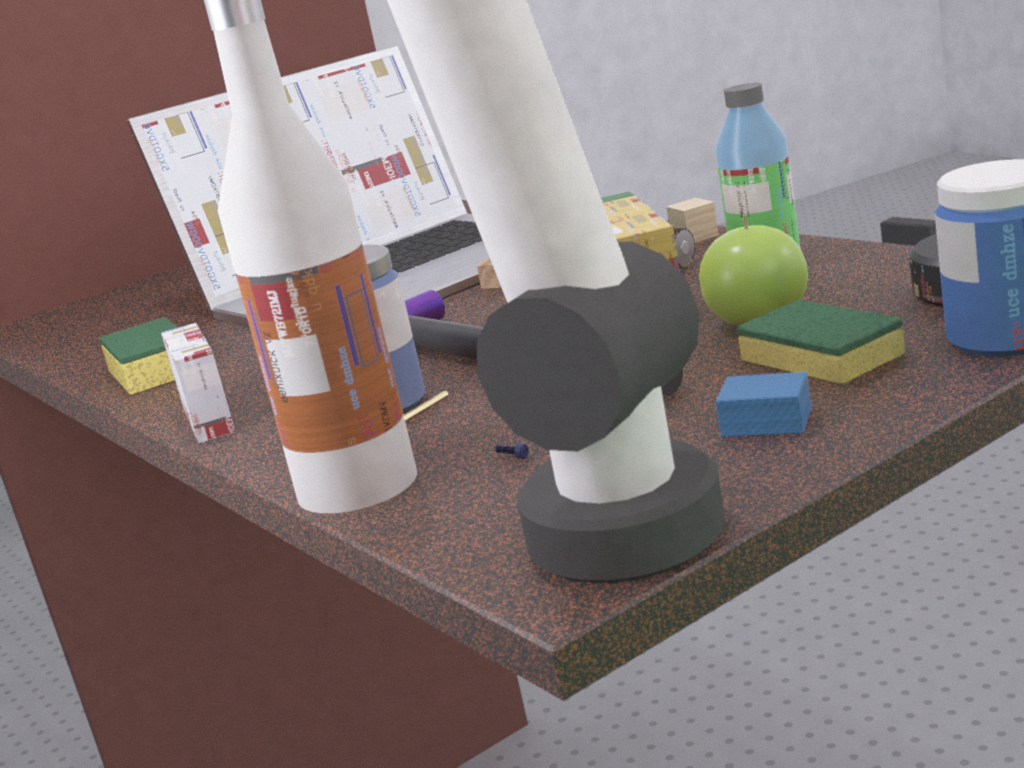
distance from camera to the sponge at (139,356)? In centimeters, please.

111.0 centimetres

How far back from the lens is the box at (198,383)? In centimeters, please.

96.0 centimetres

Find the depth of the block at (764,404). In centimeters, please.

78.3 centimetres

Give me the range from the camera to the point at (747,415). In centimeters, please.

78.9 centimetres

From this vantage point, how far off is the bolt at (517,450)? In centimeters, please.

82.4 centimetres

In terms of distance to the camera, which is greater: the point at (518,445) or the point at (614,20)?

The point at (614,20)

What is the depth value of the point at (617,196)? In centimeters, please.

125.7 centimetres

